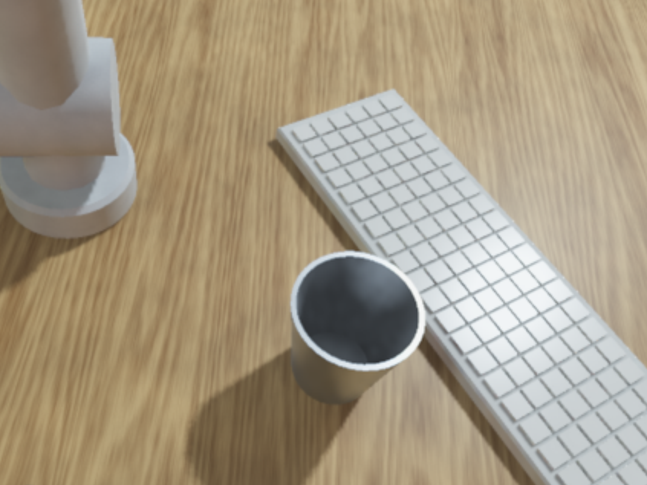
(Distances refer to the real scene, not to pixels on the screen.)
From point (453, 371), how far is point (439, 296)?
58 mm

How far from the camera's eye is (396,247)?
0.524m

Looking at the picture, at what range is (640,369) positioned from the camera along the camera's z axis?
1.633 feet

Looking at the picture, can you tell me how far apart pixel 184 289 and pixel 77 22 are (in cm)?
20.1

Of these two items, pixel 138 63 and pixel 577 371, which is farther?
pixel 138 63

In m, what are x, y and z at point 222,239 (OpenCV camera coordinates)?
(-0.081, -0.003, 0.520)

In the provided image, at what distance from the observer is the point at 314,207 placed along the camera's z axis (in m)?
0.556

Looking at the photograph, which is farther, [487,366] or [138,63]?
[138,63]

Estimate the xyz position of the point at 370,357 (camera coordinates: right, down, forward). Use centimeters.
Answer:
(3.4, 8.2, 47.0)

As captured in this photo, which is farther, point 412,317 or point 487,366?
point 487,366

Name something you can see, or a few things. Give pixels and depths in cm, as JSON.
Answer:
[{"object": "keyboard", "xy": [526, 346], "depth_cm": 49.2}, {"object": "cup", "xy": [351, 325], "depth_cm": 47.4}]

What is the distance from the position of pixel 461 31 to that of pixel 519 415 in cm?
44.2

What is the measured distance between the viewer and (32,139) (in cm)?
42.0

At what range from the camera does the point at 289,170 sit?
0.575m

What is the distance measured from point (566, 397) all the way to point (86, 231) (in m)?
0.373

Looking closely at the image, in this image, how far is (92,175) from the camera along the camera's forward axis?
1.583 feet

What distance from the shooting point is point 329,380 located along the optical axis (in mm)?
407

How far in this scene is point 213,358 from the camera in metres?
0.458
